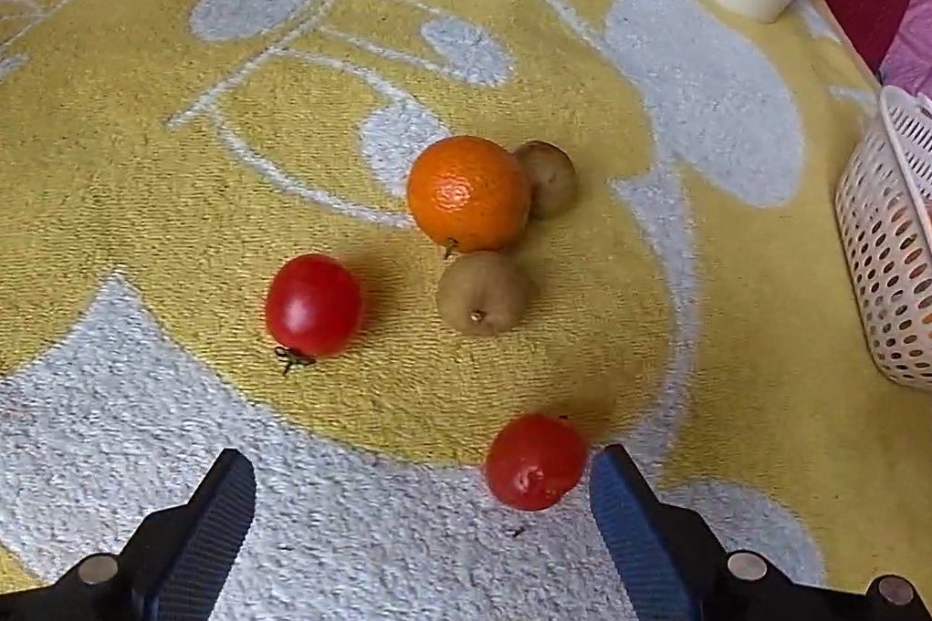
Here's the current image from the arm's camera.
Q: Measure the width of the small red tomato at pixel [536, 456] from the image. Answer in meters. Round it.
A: 0.03 m
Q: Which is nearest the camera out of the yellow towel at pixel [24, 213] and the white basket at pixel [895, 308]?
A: the yellow towel
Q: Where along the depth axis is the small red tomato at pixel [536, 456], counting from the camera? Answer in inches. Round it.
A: 6 in
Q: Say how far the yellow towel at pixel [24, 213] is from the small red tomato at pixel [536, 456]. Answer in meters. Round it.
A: 0.19 m
